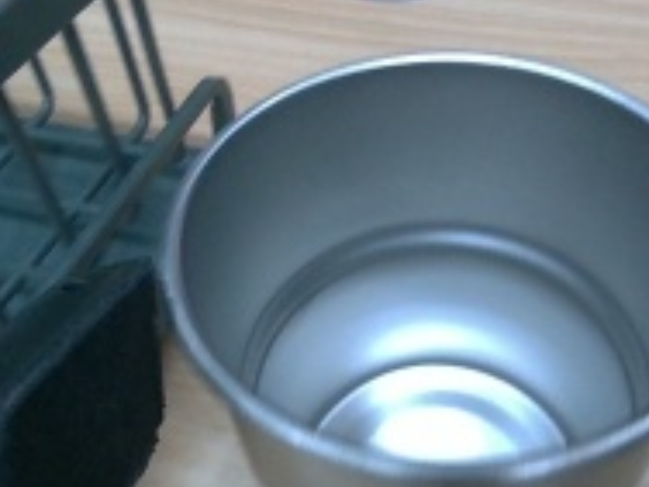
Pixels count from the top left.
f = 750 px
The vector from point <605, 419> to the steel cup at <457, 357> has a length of 3 centimetres.
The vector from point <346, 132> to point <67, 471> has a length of 8 centimetres.
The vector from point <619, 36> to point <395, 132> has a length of 18 centimetres.
